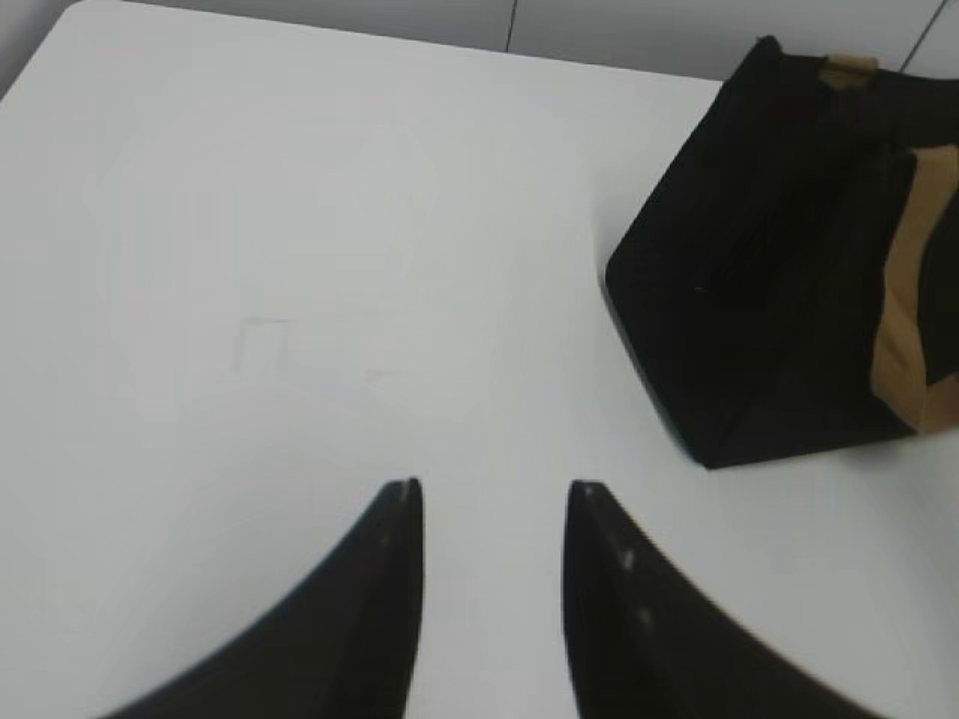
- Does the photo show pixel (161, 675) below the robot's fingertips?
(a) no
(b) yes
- (b)
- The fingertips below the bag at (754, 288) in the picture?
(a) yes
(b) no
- (a)
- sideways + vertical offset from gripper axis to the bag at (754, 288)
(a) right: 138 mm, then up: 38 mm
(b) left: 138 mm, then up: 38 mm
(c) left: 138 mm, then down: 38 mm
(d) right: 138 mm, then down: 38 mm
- (d)
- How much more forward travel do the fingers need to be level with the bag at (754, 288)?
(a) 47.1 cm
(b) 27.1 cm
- (b)
